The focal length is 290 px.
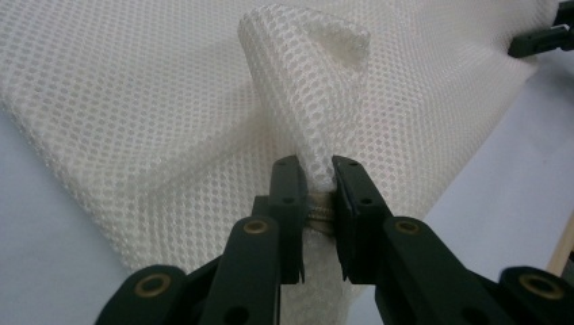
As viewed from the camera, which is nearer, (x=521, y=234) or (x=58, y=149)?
(x=58, y=149)

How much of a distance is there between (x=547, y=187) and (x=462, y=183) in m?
0.10

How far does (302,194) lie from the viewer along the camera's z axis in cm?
8.7

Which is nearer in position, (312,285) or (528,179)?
(312,285)

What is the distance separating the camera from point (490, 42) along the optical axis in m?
0.29

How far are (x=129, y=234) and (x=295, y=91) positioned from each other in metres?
0.08

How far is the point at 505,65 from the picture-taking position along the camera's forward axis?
28.5cm

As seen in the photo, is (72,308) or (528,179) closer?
(72,308)

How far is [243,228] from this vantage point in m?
0.07

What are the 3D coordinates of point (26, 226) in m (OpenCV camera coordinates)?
(-0.101, 0.025, 0.113)

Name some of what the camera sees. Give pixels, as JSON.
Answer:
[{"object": "mesh", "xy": [298, 87]}]

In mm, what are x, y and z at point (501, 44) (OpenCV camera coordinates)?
(212, -118, 288)

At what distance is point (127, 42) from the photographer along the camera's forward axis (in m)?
0.17

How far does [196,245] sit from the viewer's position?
113 mm

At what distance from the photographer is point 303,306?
0.10 meters

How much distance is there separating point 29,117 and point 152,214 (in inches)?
3.03

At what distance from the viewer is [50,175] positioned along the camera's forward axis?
0.12 m

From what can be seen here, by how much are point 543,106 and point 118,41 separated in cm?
39.2
